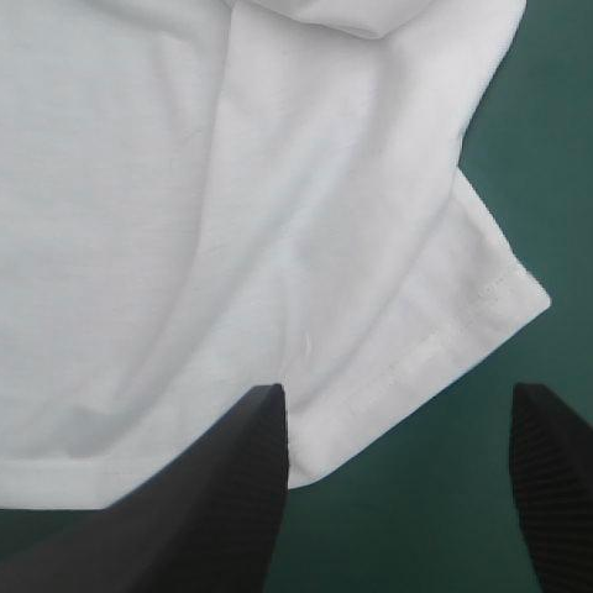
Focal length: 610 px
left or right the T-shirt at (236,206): Left
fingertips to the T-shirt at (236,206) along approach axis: 15.3 centimeters
